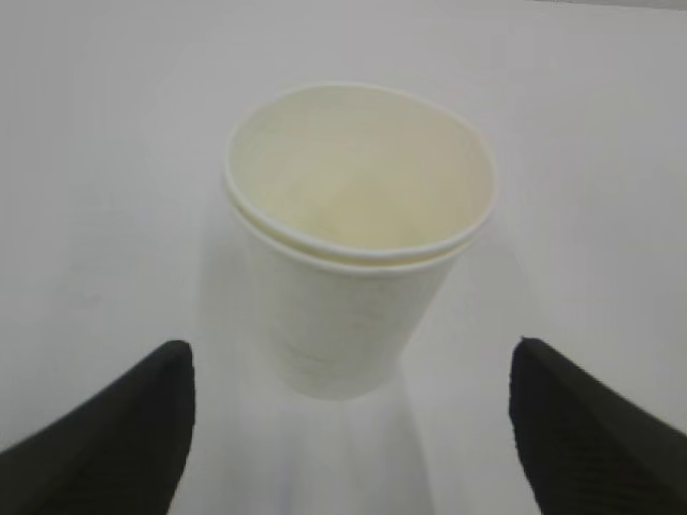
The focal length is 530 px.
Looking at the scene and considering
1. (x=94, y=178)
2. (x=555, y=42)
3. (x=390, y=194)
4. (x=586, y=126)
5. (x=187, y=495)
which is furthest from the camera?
(x=555, y=42)

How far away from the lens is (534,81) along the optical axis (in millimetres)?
350

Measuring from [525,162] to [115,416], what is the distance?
0.25 meters

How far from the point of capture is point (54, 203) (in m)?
0.22

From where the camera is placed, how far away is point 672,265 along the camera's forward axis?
0.24m

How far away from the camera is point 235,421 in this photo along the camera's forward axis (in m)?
0.16

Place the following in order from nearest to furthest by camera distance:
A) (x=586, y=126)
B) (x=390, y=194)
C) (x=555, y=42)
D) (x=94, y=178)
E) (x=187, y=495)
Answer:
(x=187, y=495) < (x=390, y=194) < (x=94, y=178) < (x=586, y=126) < (x=555, y=42)

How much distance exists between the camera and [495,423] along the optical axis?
0.563ft

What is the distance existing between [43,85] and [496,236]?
241 millimetres

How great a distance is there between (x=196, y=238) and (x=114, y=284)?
3.6 centimetres

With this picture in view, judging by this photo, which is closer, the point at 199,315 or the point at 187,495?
the point at 187,495

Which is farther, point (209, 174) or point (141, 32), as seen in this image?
point (141, 32)

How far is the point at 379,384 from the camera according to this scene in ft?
0.58

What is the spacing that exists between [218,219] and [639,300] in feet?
0.58

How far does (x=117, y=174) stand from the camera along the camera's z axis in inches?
9.23

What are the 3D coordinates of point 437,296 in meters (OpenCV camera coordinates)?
(0.037, 0.022, 0.207)

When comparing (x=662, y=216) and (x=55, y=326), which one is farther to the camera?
(x=662, y=216)

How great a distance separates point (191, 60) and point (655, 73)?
318 mm

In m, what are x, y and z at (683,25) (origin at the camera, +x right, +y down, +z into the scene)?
(0.292, -0.185, 0.457)

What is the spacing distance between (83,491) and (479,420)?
0.13m

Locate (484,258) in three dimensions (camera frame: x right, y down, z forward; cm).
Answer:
(6.0, 0.8, 22.6)

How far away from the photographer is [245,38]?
344 mm

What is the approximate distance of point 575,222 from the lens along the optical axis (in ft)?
0.82
